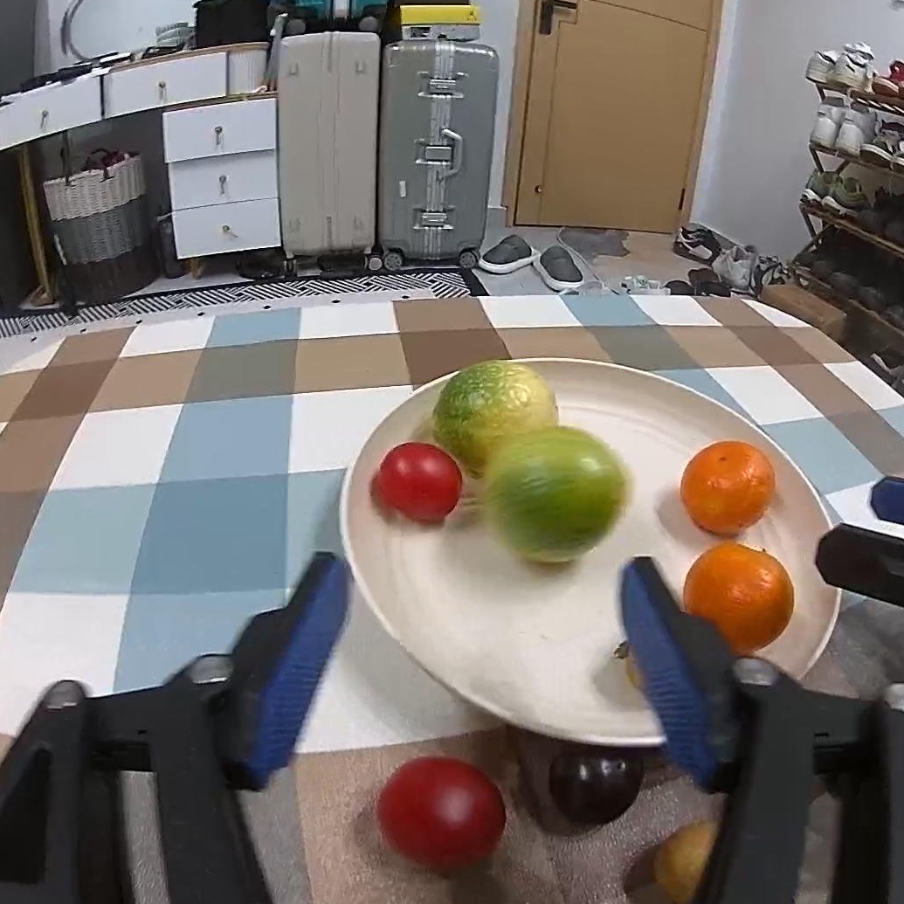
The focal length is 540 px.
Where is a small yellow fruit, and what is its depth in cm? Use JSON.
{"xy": [684, 861], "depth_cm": 9.4}
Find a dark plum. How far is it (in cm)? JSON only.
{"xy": [595, 785], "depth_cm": 11.4}
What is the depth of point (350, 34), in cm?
117.1
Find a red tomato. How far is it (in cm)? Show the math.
Location: (417, 481)
Edge pixels: (374, 472), (463, 491)
Apparent span = √((463 − 374)² + (491 − 472)²) = 91 px
Actual span ≈ 3.4 cm
Distance = focal length × actual span ÷ apparent span = 540 × 3.4 ÷ 91 = 20.2 cm
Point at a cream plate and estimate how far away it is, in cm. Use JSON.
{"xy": [673, 418], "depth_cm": 26.5}
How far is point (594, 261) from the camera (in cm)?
182.9
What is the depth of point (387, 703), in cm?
15.0
